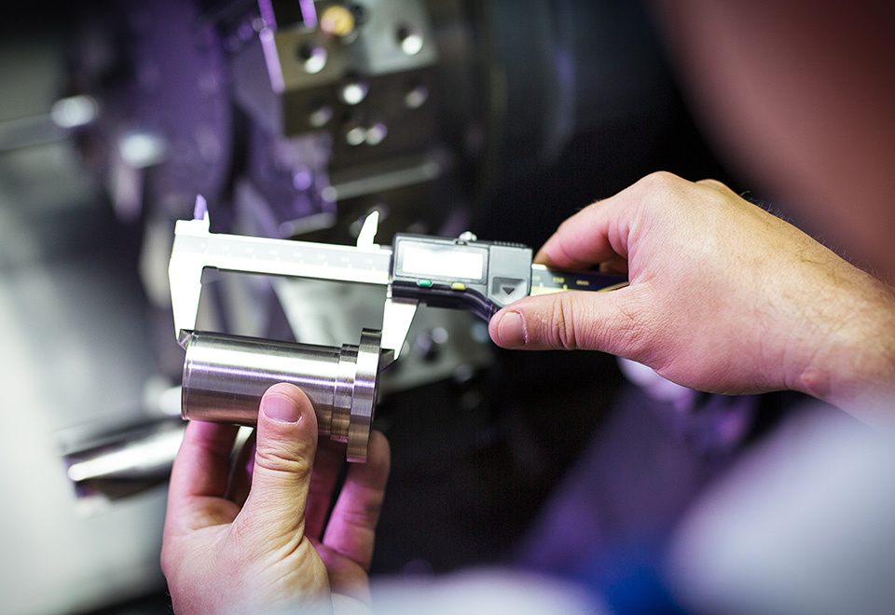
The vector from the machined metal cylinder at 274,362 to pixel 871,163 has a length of 27.6 cm.
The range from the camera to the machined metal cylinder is 34.8 cm.
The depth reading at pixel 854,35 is 30.7 cm.
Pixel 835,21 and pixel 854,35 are 1.1 cm apart.
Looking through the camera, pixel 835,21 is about 31.2 cm away.
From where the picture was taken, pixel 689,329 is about 34.8 cm away.
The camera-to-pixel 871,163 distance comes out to 30.6 cm.
